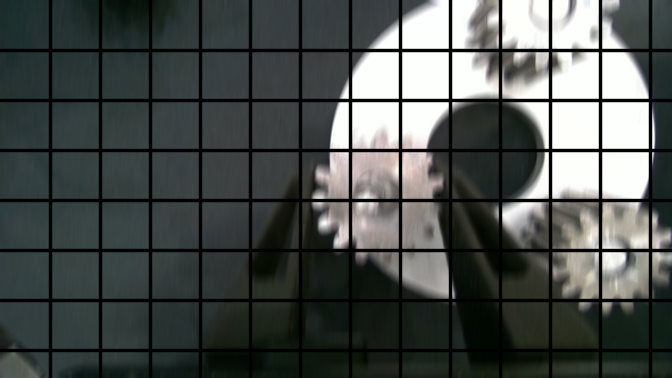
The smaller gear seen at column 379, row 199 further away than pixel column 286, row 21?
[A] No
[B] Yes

[A]

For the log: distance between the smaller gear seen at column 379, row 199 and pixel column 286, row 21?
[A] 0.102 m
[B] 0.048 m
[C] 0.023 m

[A]

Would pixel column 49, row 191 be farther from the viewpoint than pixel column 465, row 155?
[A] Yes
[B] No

[A]

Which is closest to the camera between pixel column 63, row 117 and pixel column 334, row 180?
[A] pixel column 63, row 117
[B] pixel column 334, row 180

[B]

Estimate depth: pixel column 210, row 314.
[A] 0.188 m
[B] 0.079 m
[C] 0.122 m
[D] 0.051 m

[A]

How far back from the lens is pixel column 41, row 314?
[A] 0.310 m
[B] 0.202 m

[B]

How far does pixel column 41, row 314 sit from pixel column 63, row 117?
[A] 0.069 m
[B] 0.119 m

[B]

